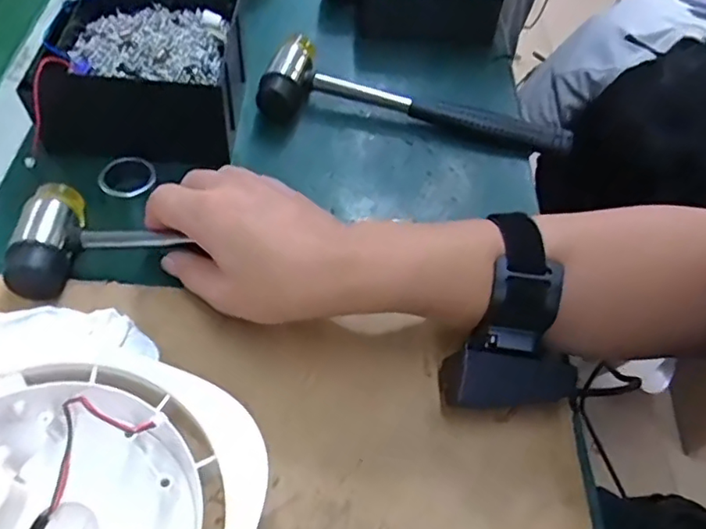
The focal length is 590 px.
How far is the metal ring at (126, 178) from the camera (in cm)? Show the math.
Opposite edges: (97, 178), (156, 178)
True span ≈ 4.2 cm
Span in pixels = 156 - 97 = 59 px
Distance from the camera = focal length × true span / span in pixels = 590 × 4.2 / 59 = 42.0 cm
